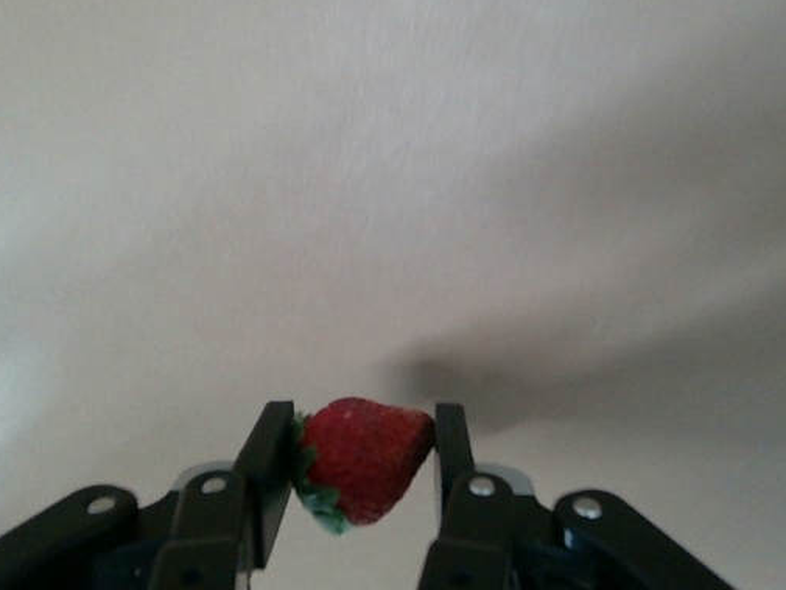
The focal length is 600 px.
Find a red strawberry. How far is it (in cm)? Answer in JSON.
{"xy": [363, 449], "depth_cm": 13.6}
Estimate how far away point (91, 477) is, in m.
0.260
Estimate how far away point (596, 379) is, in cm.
17.4
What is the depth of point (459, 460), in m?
0.129
